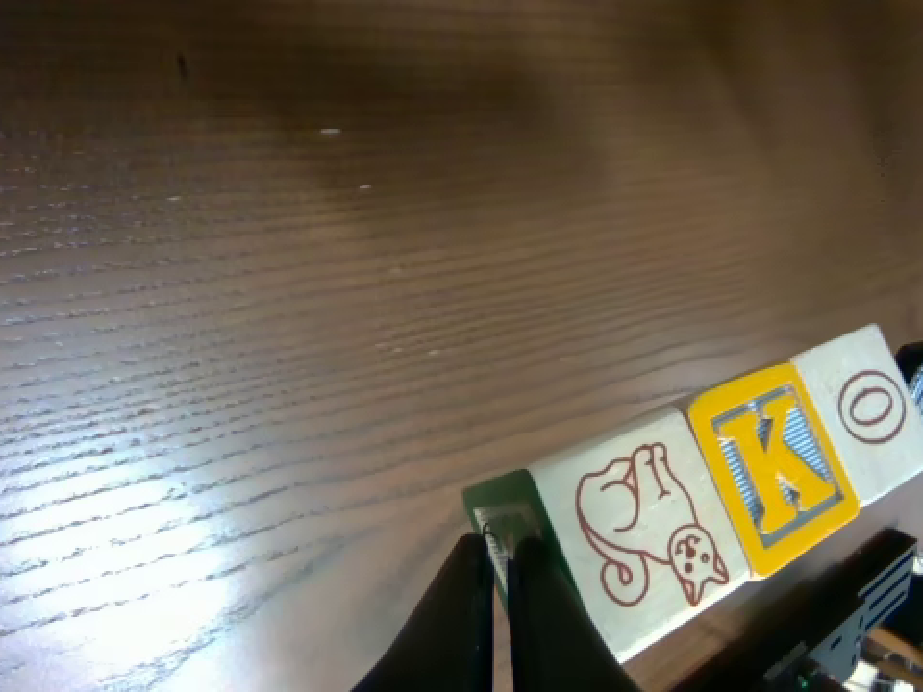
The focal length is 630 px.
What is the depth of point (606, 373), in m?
0.258
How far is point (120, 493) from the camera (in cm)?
16.0
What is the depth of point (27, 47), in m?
0.127
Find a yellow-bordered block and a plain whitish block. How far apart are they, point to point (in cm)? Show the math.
Yellow-bordered block: pixel (764, 443), depth ≈ 10.0 cm
Plain whitish block: pixel (847, 368), depth ≈ 11.1 cm
Offset across the image ≈ 2.3 cm
Depth offset = 11.1 - 10.0 = 1.1 cm
Distance = sqrt(offset across the image^2 + depth offset^2) = sqrt(2.3^2 + 1.1^2) = 2.5 cm
